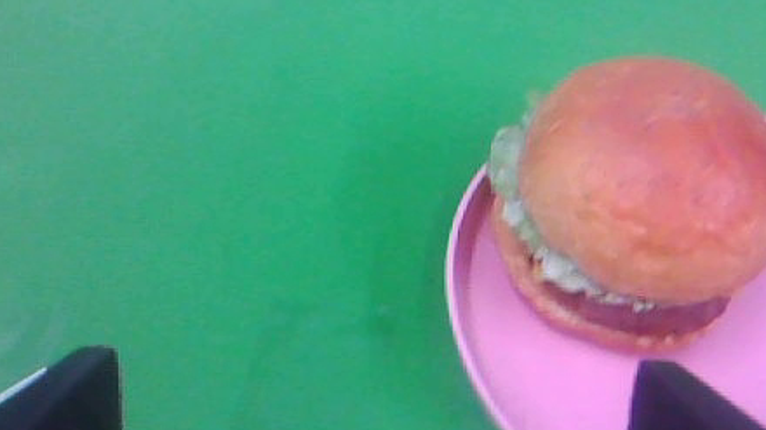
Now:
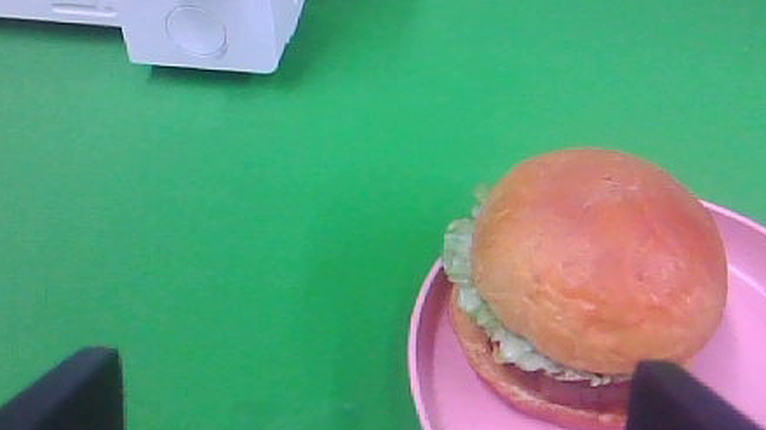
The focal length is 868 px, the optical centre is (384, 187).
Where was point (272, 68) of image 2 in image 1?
out of view
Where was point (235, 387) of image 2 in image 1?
[270, 283]
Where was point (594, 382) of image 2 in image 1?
[636, 306]
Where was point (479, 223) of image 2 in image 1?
[530, 133]
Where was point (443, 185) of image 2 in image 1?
[493, 84]
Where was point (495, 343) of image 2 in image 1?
[536, 261]
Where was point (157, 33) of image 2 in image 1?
out of view
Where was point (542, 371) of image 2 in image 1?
[582, 292]
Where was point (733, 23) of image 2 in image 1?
out of view
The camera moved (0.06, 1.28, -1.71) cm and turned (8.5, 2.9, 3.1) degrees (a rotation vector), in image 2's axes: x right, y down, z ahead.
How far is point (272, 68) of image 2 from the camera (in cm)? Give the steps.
Match in image 1: out of view, so can't triangulate
Depth ≈ 51.9 cm
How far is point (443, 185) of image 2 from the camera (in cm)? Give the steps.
Match in image 1: (493, 84)
Lens distortion: small
With the camera's turn undone = (493, 84) rotated by (-8.5, -2.9, -3.1) degrees = (446, 209)
Shift in y = 209 − 185 = 24 px
Pixels from centre = 209 − 187 = 22 px
Depth = (focal length × move down − pixels from centre × move ahead) / shift = (868 × 1.28 − 22 × (-1.71)) / 24 = (1111.04 − (-37.62)) / 24 = 1148.66 / 24 = 47.9 cm
